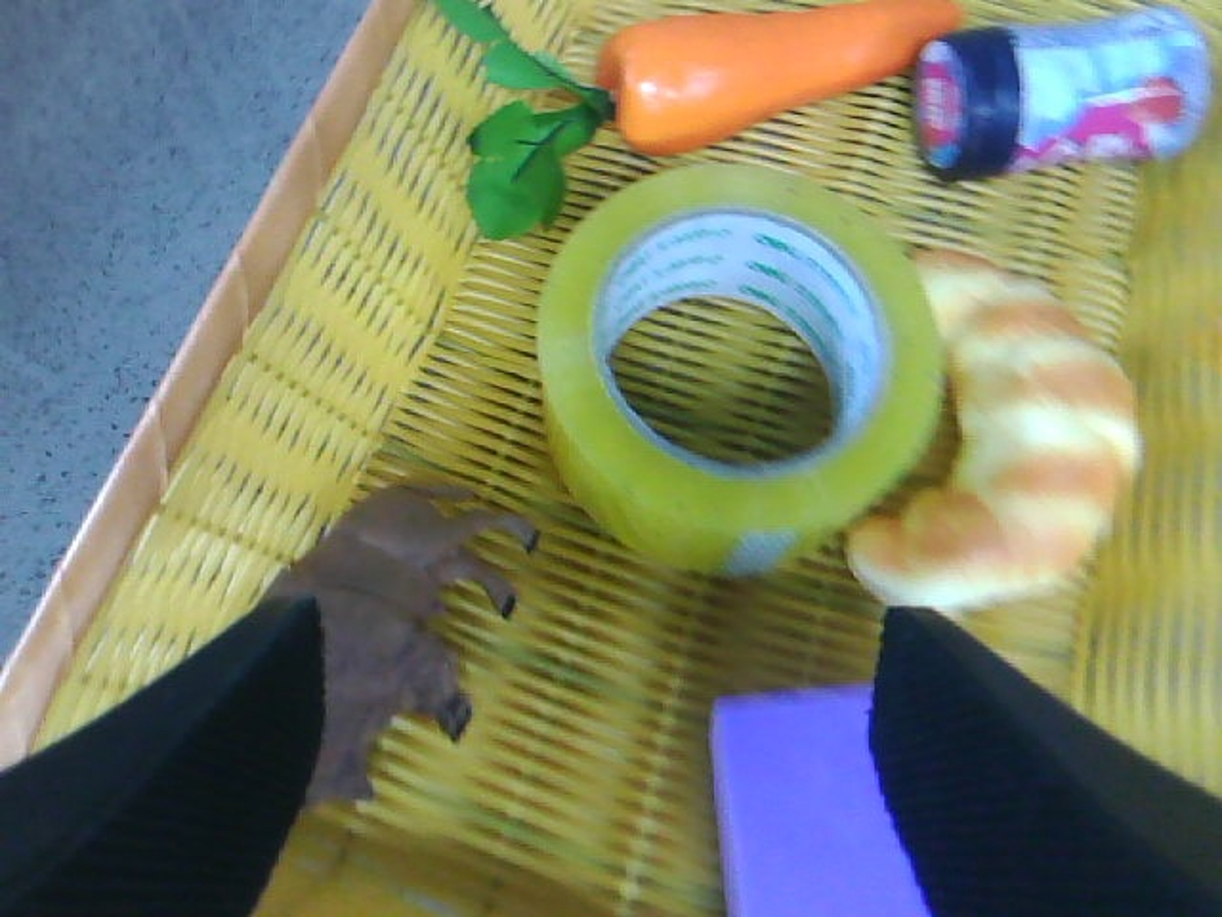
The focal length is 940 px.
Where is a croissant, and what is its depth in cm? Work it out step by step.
Position in the image: (1011, 447)
Edges: (967, 612), (1046, 293)
Size in the image = √((1046 - 967)² + (612 - 293)²) = 329 px
Actual size ≈ 9.9 cm
Depth = focal length × actual size / size in the image = 940 × 9.9 / 329 = 28.3 cm
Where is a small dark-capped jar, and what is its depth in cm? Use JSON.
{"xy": [1058, 86], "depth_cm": 29.8}
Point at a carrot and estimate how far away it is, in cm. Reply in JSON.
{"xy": [753, 65], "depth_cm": 31.0}
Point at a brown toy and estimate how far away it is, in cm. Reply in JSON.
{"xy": [392, 614], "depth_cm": 24.2}
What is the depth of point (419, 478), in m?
0.286
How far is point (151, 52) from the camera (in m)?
0.366
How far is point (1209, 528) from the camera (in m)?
0.257
